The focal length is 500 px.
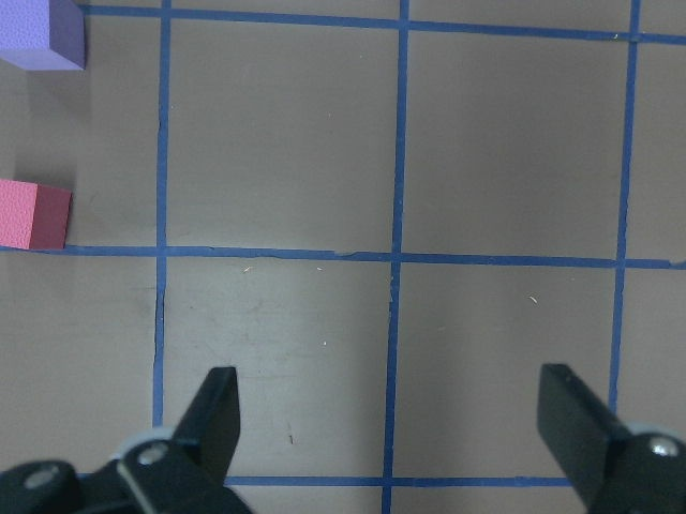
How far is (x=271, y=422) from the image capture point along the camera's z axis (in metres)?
0.522

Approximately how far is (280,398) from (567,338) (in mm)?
310

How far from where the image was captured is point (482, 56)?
516 mm

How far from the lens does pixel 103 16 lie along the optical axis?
496mm

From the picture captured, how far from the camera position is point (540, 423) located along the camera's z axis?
0.143m

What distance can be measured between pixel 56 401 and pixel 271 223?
285mm

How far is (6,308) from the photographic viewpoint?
0.504 m

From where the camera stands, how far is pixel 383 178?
0.517 meters

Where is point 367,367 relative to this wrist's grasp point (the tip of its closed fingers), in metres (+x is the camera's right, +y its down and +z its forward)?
(0.005, 0.079, 0.365)

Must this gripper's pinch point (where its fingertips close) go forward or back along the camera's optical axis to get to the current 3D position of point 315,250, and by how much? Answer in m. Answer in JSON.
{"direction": "forward", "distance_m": 0.357}

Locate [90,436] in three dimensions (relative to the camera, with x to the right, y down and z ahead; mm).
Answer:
(-268, 186, 513)

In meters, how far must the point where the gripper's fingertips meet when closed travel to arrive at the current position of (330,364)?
0.372

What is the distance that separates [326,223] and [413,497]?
30.5 cm

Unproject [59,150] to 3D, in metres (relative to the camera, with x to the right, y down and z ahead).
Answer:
(-0.292, -0.105, 0.500)

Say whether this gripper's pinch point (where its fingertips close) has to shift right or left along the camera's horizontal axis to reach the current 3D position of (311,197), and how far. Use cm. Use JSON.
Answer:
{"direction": "left", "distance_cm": 5.3}

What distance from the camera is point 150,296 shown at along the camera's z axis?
510 mm

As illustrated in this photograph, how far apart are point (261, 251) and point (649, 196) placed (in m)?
0.413

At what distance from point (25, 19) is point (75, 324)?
287 mm

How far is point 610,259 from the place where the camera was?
1.745 ft

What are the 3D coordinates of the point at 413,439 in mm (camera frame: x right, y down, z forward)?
(65, 195, 530)

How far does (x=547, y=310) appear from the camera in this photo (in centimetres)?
53.1

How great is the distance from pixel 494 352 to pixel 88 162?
46.0 centimetres
